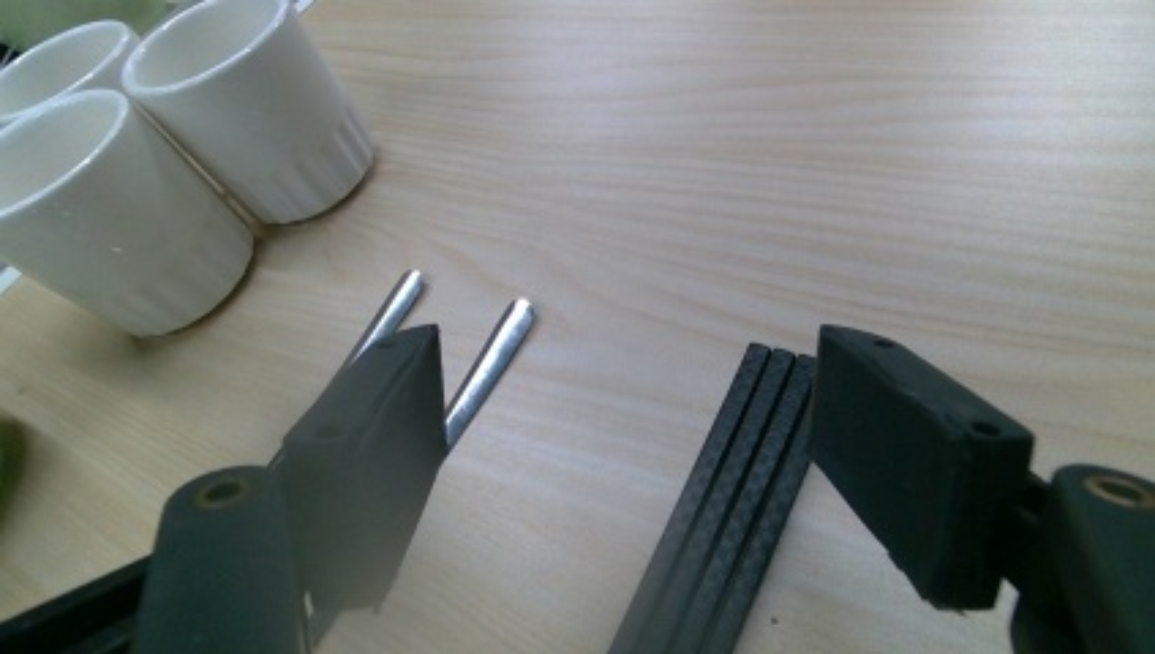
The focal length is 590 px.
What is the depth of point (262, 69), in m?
0.196
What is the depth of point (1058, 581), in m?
0.060
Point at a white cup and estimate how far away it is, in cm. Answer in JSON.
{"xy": [230, 77], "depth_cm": 19.0}
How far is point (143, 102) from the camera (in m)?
0.195
